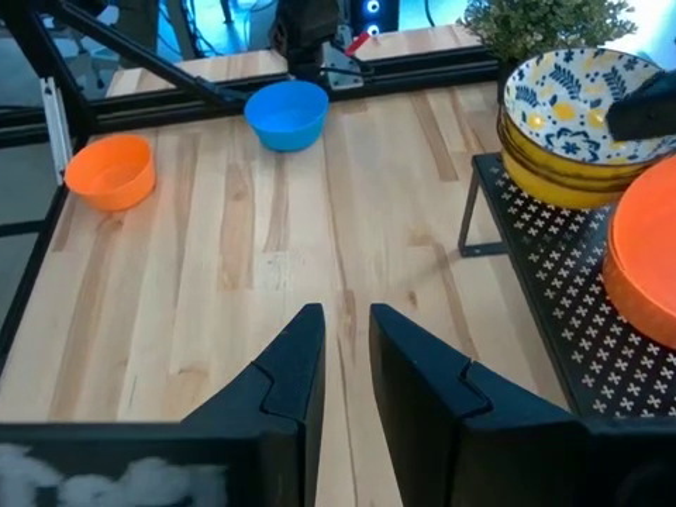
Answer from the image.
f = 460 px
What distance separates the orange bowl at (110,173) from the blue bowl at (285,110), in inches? roughly 10.5 inches
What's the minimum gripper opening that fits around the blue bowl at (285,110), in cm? roughly 11.1 centimetres
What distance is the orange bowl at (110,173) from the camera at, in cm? roughly 64.8 centimetres
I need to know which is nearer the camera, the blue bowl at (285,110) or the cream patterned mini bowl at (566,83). the cream patterned mini bowl
